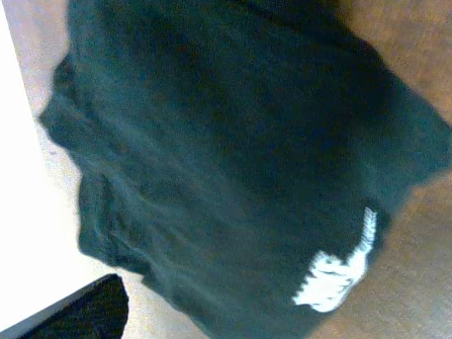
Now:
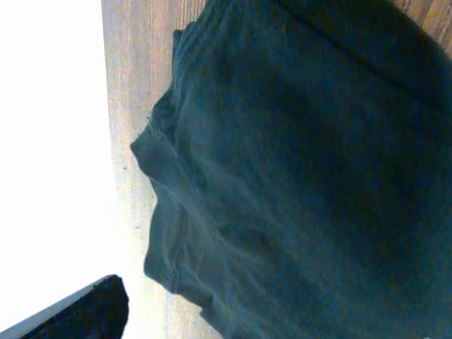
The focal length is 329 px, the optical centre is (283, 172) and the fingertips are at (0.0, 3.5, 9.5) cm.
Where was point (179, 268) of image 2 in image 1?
[112, 239]
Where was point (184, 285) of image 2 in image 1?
[121, 257]
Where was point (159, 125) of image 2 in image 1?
[60, 90]
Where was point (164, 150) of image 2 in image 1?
[69, 115]
